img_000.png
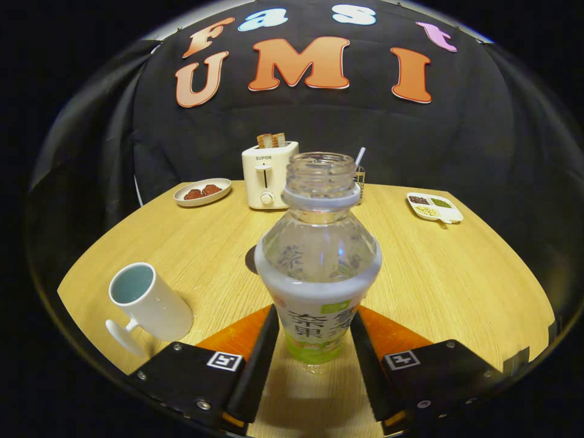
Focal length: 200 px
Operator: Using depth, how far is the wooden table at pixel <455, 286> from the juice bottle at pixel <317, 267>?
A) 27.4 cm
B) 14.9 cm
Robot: A)
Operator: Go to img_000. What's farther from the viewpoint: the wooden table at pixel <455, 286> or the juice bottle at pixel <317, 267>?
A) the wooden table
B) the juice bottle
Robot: A)
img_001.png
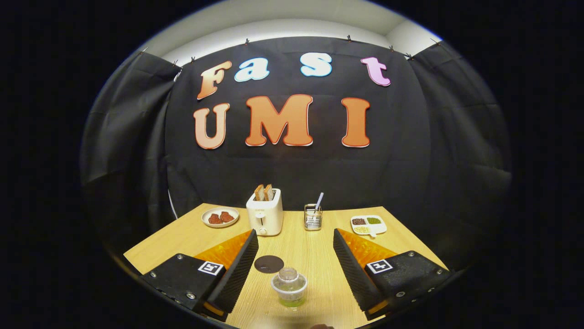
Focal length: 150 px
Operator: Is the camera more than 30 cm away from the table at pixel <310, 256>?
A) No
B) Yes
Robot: B)
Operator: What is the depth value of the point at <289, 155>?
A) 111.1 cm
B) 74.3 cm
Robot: B)
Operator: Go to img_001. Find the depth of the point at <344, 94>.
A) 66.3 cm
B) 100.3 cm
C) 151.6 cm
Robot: A)
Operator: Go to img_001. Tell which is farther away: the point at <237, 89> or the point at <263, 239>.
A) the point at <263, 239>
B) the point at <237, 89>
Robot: B)
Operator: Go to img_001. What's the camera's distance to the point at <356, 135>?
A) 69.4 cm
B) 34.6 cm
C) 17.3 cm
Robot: A)
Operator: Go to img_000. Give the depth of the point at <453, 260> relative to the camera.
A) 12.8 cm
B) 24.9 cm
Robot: B)
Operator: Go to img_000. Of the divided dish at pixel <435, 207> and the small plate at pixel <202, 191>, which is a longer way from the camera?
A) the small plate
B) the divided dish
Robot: A)
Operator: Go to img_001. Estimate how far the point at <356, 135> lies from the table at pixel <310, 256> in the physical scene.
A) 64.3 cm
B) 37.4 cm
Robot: A)
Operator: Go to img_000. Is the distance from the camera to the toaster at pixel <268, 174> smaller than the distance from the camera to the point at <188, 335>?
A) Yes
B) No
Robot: B)
